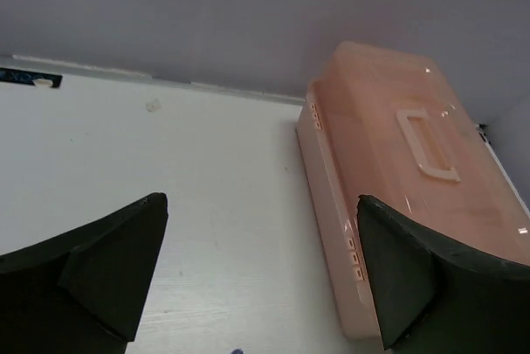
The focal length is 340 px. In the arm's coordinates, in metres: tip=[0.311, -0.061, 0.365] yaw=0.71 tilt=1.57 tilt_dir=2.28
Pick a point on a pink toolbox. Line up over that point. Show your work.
Pink toolbox: pixel (393, 186)
Going straight down, the gripper lands at: (174, 351)
Error right in the picture ≈ 0.202 m
Error up in the picture ≈ 0.152 m
Picture right, in the arm's axes = (cos(yaw), sin(yaw)) = (cos(0.71), sin(0.71)) = (0.758, 0.652)
Picture up, in the arm's axes = (-sin(yaw), cos(yaw)) = (-0.652, 0.758)
Move = error right × picture right + error up × picture up = 0.202 × (0.758, 0.652) + 0.152 × (-0.652, 0.758) = (0.054, 0.247) m
New position = tip + move = (0.311, -0.061) + (0.054, 0.247) = (0.365, 0.186) m
Distance to move = √(0.054² + 0.247²) = 0.253 m
Lined up already (within 0.02 m)? 0.253 ≥ 0.02, so no
